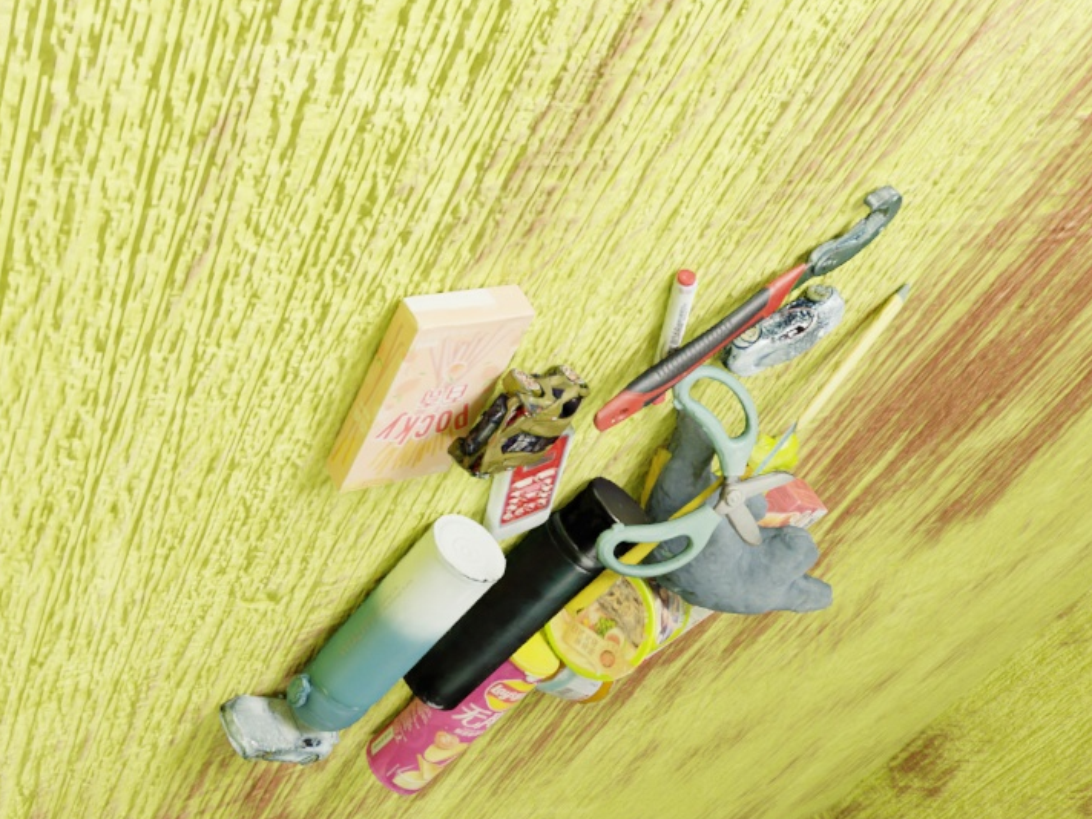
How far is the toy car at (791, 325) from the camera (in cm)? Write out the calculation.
Opposite edges: (730, 371), (839, 292)
Physical span across the line of sight ≈ 10.2 cm
Apparent span = √((839 − 730)² + (371 − 292)²) = 135 px
Focal length ≈ 1410 px
Depth = focal length × physical span ÷ apparent span = 1410 × 10.2 ÷ 135 = 106.5 cm
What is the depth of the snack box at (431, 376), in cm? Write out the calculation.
Opposite edges: (517, 286), (341, 490)
Physical span across the line of sight ≈ 16.5 cm
Apparent span = √((517 − 341)² + (490 − 286)²) = 269 px
Depth = focal length × physical span ÷ apparent span = 1410 × 16.5 ÷ 269 = 86.5 cm
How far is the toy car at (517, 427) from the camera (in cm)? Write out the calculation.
Opposite edges: (562, 365), (480, 477)
Physical span across the line of sight ≈ 9.1 cm
Apparent span = √((562 − 480)² + (477 − 365)²) = 139 px
Depth = focal length × physical span ÷ apparent span = 1410 × 9.1 ÷ 139 = 92.3 cm
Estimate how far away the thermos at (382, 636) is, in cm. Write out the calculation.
Opposite edges: (487, 531), (300, 724)
Physical span across the line of sight ≈ 20.8 cm
Apparent span = √((487 − 300)² + (724 − 531)²) = 269 px
Depth = focal length × physical span ÷ apparent span = 1410 × 20.8 ÷ 269 = 109.0 cm
